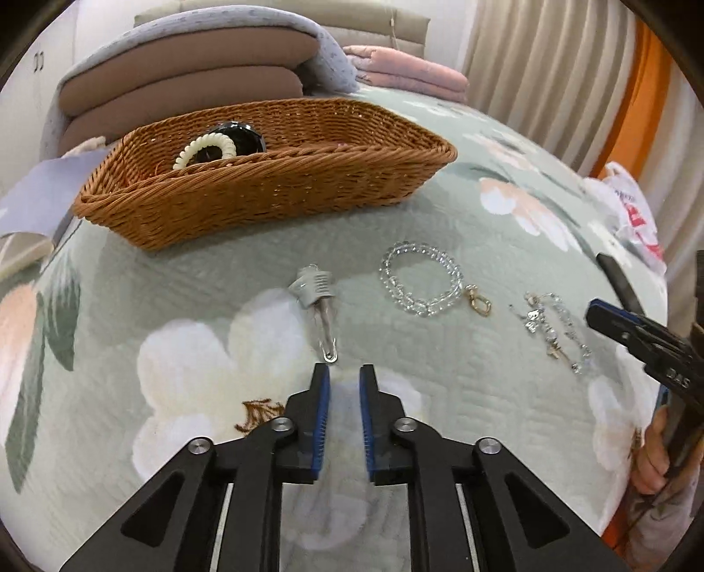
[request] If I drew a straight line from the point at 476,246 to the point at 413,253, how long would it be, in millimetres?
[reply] 66 millimetres.
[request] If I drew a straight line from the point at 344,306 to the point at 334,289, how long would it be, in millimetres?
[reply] 13 millimetres.
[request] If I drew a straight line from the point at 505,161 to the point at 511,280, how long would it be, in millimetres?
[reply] 404 millimetres.
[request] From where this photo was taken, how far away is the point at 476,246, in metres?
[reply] 0.209 metres.
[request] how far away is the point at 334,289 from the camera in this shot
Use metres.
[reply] 0.159 metres.
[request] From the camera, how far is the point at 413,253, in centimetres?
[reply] 18.9 centimetres.
